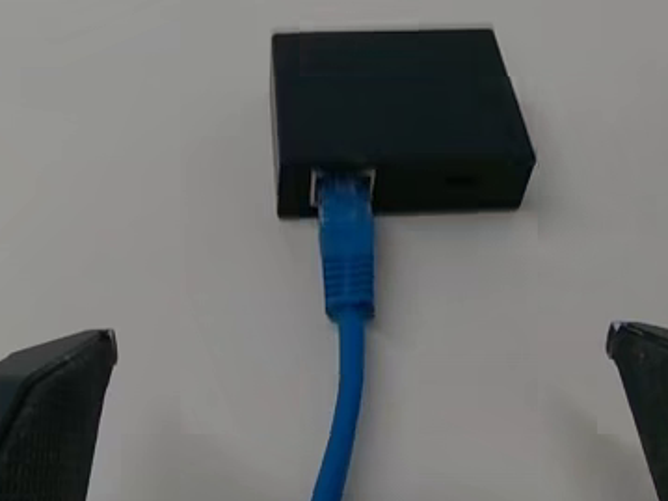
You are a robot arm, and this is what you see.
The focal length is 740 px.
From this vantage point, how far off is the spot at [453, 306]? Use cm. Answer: From where the picture was taken, the spot at [453, 306] is about 14.9 centimeters away.
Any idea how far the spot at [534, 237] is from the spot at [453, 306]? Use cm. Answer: Going straight from the spot at [534, 237] to the spot at [453, 306] covers 2.8 centimeters.
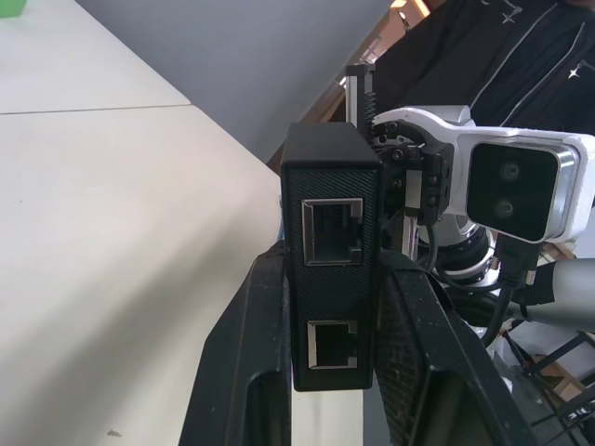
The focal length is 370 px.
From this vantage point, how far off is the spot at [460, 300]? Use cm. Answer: From where the picture was taken, the spot at [460, 300] is about 30.0 centimeters away.
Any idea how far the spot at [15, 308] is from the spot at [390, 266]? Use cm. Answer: Going straight from the spot at [15, 308] to the spot at [390, 266] covers 20.9 centimeters.
